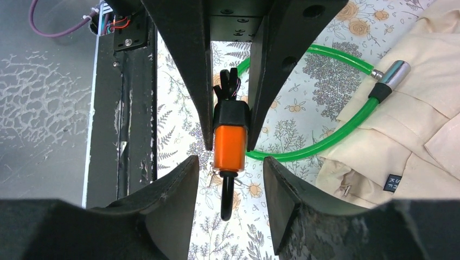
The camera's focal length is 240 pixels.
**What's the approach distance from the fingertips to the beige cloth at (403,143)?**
That'd be 7.8 cm.

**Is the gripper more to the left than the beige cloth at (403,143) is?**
Yes.

